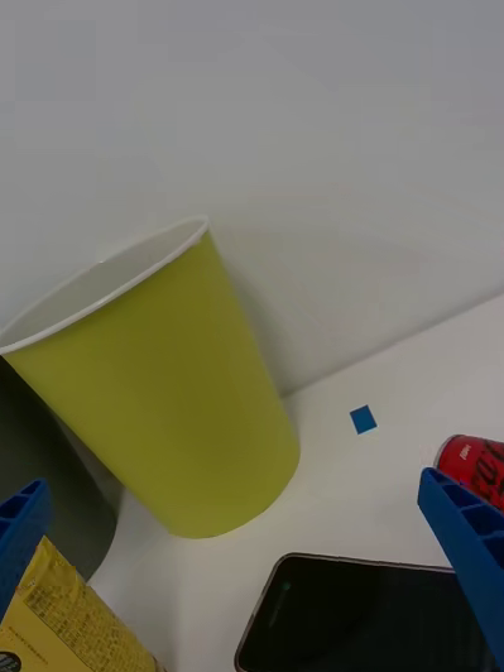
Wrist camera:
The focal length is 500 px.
Give the pixel coordinates of a red can.
(x=500, y=473)
Locate the light green bin with one point.
(x=162, y=382)
Is the separation between the surface at (x=325, y=214) and the camera under 90 centimeters? Return a boolean.
true
Find the black phone and give the pixel.
(x=377, y=641)
At what distance from the camera does the surface at (x=462, y=180) appear?
Close to 49.6 centimeters.
